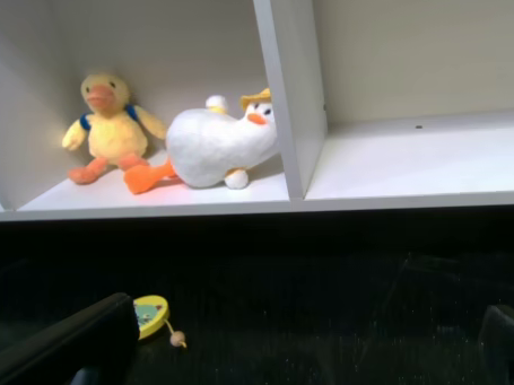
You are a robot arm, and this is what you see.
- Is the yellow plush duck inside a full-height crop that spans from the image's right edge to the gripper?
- no
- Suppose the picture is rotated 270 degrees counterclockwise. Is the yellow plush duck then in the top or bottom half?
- top
